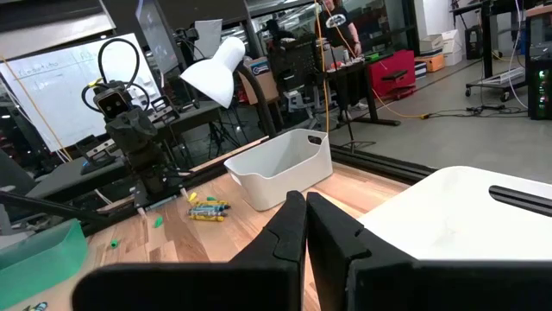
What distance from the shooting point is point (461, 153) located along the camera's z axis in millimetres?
2149

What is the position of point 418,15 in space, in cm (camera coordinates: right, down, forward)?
(238.8, -243.7, 480.9)

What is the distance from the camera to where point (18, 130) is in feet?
9.265

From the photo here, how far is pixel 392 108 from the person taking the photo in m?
3.690

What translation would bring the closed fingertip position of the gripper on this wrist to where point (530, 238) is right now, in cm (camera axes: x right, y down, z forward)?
(23.5, 6.2, 16.3)

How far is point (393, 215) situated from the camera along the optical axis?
283 millimetres

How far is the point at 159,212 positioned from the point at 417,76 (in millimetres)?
5027

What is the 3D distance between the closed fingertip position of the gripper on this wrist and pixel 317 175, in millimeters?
438

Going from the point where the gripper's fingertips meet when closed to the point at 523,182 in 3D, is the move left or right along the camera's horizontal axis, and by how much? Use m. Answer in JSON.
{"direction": "right", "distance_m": 0.211}

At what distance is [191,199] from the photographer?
659 mm

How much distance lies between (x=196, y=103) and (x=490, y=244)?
111.8 cm

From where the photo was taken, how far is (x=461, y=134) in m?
2.434

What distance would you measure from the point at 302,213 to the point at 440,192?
28.0cm

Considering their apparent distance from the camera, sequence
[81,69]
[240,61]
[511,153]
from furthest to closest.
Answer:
[81,69] → [511,153] → [240,61]

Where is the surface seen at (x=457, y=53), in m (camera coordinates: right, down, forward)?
(3.118, -1.795, 4.894)

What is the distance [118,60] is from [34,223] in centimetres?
164.2

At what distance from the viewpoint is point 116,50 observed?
2.782 metres

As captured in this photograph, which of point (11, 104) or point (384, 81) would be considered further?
point (384, 81)

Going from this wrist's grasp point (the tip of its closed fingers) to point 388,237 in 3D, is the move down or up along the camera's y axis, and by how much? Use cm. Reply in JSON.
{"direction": "down", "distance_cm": 6.5}

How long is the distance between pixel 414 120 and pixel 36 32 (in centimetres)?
400.5

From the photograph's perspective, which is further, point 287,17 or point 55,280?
point 287,17

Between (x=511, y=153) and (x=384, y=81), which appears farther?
(x=384, y=81)

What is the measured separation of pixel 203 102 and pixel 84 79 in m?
2.317

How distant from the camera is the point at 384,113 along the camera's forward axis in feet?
11.826

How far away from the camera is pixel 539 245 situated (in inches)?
10.46

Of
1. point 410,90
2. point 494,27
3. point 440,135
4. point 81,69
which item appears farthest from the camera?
point 410,90

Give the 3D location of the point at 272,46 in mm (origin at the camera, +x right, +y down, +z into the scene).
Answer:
(-68, -909, 2320)
